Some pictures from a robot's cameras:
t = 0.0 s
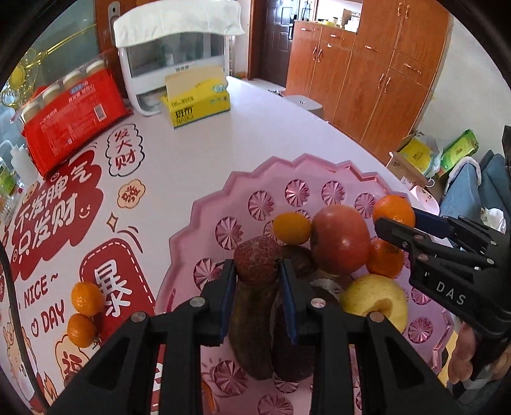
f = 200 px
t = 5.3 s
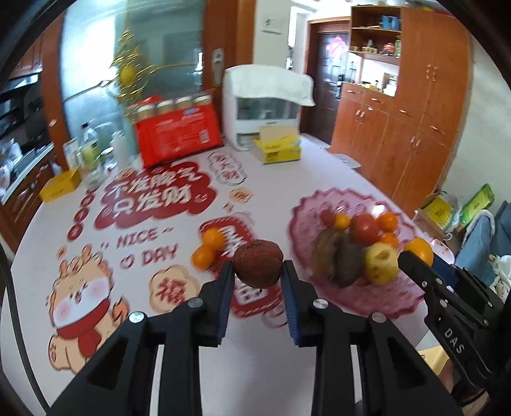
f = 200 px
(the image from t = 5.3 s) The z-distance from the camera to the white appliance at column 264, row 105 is 57.7 centimetres.
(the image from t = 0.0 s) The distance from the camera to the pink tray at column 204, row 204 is 15.8 centimetres.
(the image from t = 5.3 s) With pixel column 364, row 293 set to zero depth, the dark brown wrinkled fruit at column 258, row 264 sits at -15.1 centimetres.
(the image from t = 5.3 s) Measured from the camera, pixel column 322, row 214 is 33.8 centimetres away.
